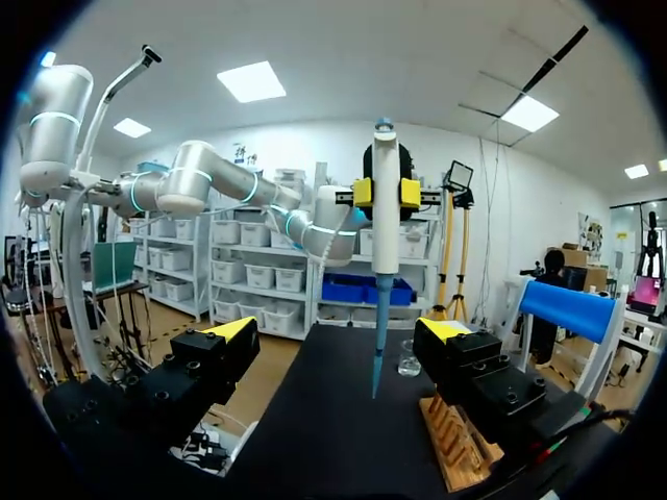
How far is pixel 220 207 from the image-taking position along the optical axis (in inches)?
84.73

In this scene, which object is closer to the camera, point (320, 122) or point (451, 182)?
point (451, 182)

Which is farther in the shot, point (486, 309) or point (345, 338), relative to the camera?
point (486, 309)

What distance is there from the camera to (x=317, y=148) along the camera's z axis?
2.531 meters

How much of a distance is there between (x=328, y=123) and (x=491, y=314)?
10.698ft

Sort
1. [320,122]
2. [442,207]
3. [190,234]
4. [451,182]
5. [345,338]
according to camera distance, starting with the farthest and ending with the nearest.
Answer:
[320,122]
[190,234]
[442,207]
[451,182]
[345,338]

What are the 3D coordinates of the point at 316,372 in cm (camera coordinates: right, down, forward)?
(-5.4, 31.7, 47.5)

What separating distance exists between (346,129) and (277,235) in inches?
61.79

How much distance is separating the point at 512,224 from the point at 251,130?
379.2 centimetres

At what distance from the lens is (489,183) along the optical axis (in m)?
2.292

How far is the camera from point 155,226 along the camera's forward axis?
2.217m

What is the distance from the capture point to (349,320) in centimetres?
204.5

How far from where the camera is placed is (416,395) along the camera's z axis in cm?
37.9

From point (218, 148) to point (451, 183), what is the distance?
120.34 inches

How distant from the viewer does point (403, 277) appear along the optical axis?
7.922 feet

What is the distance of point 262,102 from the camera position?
82.40 inches

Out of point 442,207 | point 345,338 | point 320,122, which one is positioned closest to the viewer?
point 345,338

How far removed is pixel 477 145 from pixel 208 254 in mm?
3591

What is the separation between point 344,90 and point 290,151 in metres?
1.053

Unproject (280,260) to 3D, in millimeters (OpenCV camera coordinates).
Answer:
(-668, 198, 2511)

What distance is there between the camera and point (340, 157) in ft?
8.209

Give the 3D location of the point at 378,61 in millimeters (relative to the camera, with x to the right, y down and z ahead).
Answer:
(350, -1565, 1388)
